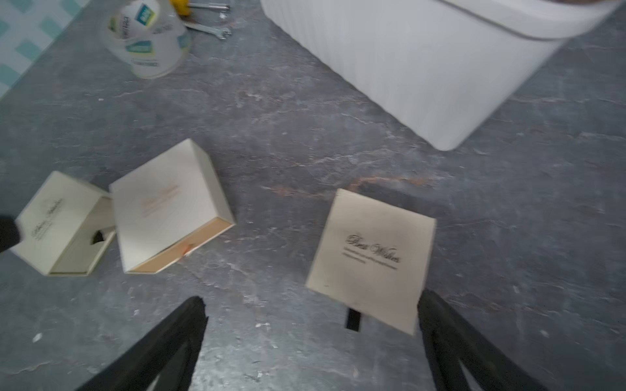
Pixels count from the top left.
Need to know: does aligning with the orange drawer @ x=169, y=207 require a leftward move of the jaws?
yes
Along the approach axis, how far is the orange drawer @ x=169, y=207 ahead of the jaws? Roughly is fine. Write numbers in words.
one hundred fifteen millimetres
